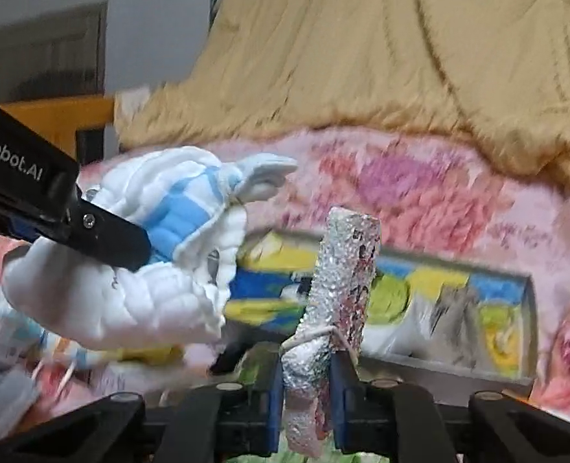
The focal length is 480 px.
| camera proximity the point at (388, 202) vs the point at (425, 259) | The point at (425, 259). |
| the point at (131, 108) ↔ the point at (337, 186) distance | 43.9 centimeters. |
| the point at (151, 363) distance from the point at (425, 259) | 36.2 centimeters. |
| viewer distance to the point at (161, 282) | 16.9 centimeters. |
